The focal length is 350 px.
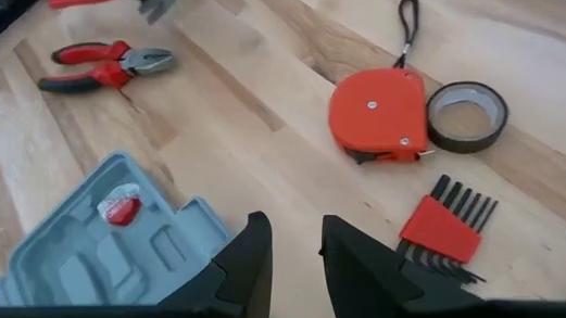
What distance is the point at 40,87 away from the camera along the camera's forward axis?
0.347 metres

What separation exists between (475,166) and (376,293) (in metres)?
0.170

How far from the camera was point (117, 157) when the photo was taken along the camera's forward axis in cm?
26.4

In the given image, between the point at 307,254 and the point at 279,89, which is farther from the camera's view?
the point at 279,89

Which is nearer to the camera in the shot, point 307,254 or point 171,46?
point 307,254

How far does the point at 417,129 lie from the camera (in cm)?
20.6

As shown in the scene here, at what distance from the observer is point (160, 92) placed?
31.0 centimetres

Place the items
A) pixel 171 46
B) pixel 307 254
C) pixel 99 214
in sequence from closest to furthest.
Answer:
pixel 307 254 → pixel 99 214 → pixel 171 46

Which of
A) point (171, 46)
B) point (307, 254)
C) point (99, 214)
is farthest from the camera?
point (171, 46)

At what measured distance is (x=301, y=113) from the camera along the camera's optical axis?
258mm

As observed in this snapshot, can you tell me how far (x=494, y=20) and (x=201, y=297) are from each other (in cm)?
27.1

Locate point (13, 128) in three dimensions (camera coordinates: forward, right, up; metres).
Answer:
(0.350, -0.278, 0.032)

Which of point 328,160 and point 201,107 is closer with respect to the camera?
point 328,160

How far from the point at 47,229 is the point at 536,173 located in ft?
1.079

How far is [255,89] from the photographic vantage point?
0.919ft

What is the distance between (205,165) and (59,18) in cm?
31.1

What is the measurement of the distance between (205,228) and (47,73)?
11.71 inches

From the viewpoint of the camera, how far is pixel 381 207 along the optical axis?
21.3 cm

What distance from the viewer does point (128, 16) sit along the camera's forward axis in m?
0.373

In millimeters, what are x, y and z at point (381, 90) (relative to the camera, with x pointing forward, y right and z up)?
(224, 61, 42)

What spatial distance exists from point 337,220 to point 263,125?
170mm

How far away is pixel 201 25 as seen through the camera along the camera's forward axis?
0.332 m

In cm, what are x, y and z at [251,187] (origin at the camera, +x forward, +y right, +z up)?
(24.4, -2.2, -2.0)
